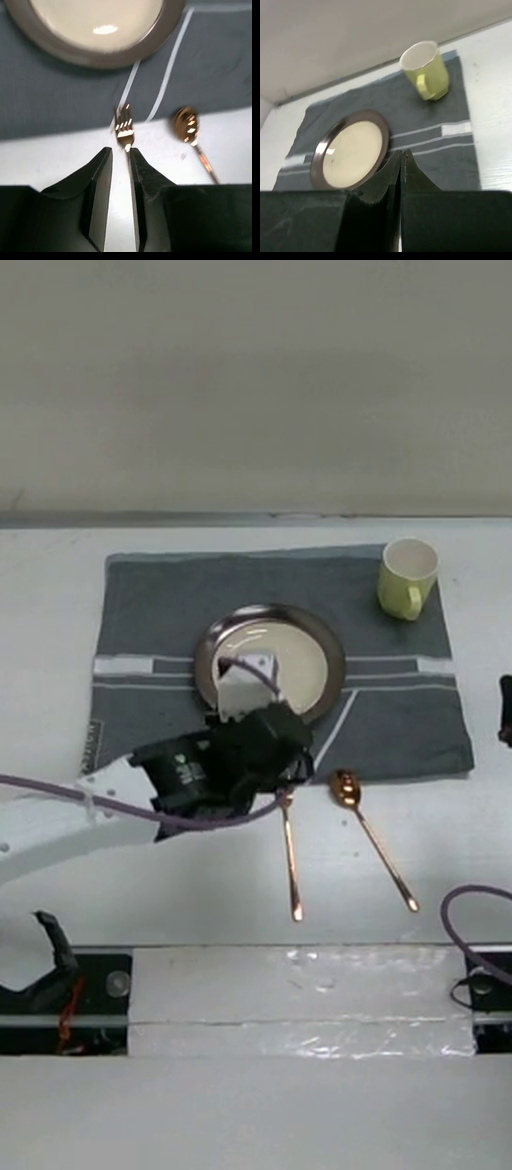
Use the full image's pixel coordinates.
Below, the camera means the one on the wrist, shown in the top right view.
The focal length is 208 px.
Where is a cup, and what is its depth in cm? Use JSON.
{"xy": [425, 71], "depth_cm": 39.0}
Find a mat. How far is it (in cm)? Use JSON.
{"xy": [451, 152], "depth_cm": 37.8}
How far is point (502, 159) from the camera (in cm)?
33.8
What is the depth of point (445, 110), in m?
0.436
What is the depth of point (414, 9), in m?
0.545
